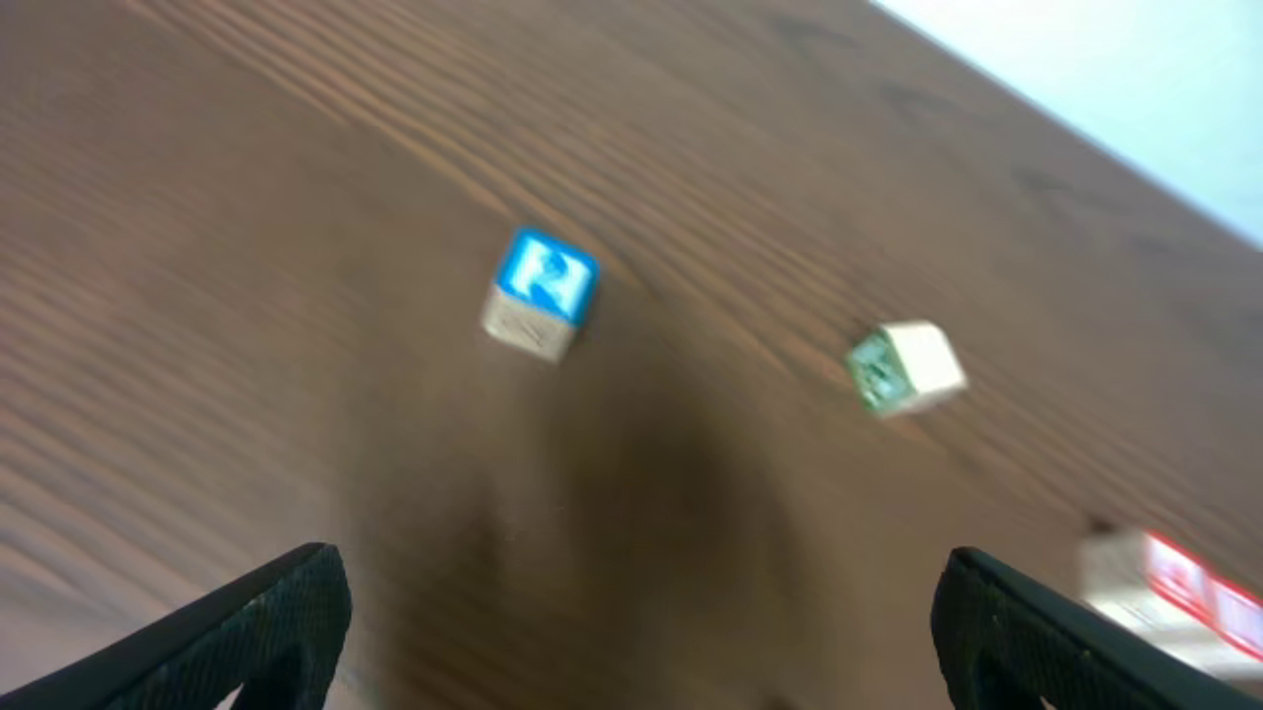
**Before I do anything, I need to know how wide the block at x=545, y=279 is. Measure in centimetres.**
3.2 centimeters

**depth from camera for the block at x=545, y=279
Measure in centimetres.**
22.2 centimeters

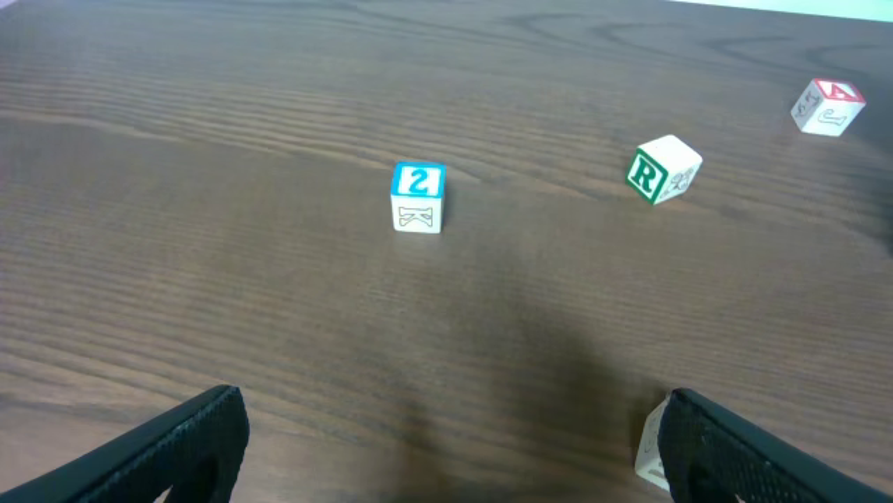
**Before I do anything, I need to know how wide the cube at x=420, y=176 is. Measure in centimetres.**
2.9 centimeters

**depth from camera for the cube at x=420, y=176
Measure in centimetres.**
26.4 centimeters

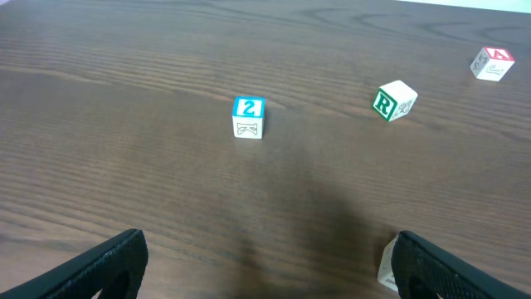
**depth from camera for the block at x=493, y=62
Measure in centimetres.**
33.7 centimeters

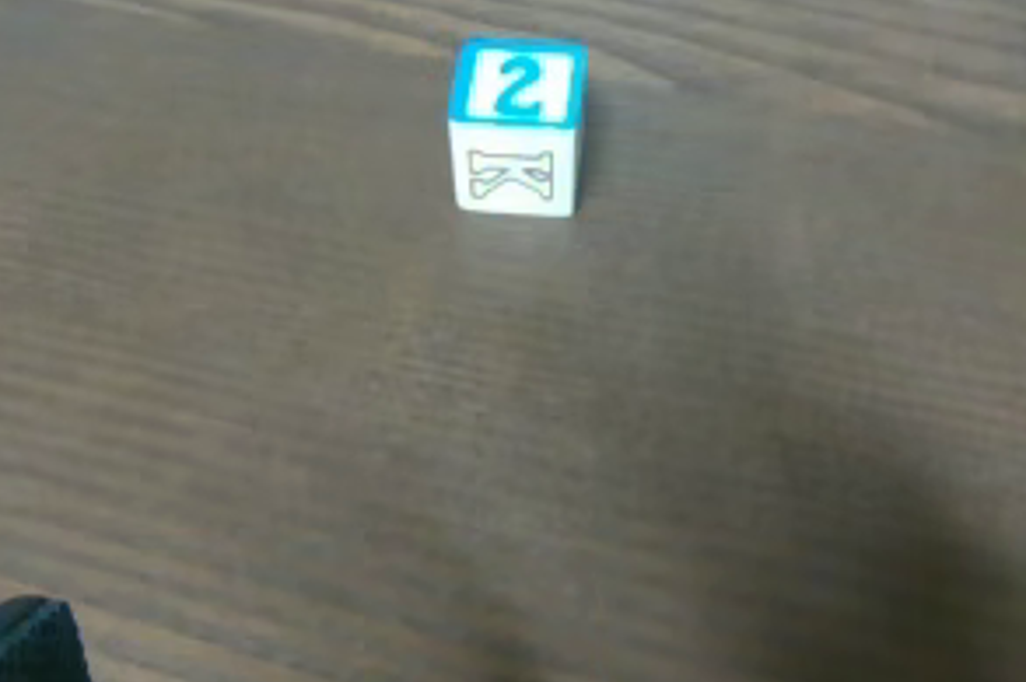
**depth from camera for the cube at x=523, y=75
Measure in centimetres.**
26.4 centimeters

